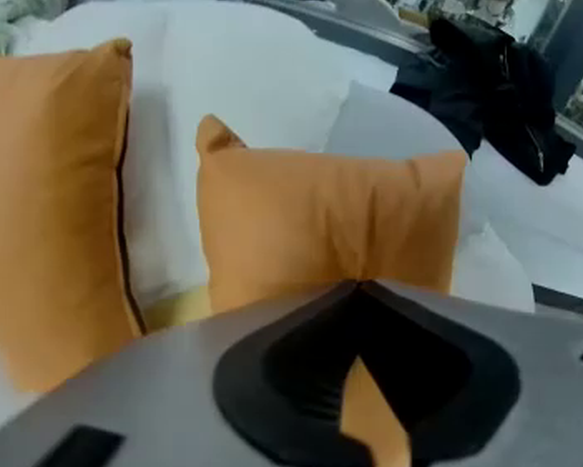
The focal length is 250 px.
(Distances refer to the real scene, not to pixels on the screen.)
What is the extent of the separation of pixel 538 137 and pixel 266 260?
547 mm

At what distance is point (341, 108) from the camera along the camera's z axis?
282 millimetres

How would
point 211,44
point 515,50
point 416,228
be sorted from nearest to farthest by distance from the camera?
point 416,228, point 211,44, point 515,50

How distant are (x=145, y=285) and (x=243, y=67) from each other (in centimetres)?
31.6

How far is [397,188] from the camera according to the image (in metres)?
0.12

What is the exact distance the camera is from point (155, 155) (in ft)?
0.93

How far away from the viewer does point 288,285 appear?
0.13m

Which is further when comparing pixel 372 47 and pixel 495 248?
pixel 372 47

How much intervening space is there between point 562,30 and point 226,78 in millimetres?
760

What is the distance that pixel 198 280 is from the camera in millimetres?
388

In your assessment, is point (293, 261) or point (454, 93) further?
point (454, 93)

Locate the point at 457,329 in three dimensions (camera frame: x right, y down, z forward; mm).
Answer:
(45, 30, 62)

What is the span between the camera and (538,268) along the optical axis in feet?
1.53

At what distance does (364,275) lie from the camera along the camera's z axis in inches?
4.89

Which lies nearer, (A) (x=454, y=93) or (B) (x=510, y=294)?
(B) (x=510, y=294)

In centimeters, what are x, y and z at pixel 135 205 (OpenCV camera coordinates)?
(-19.0, -2.5, 29.8)

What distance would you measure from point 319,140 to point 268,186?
19.6cm

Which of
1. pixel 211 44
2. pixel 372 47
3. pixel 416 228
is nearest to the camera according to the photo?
pixel 416 228

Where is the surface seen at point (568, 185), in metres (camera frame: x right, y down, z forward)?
(0.588, -0.061, 0.331)

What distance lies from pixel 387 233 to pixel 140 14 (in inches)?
14.34

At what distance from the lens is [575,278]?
45.3 cm

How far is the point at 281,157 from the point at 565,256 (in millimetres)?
733

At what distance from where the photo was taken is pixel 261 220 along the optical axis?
0.13 m
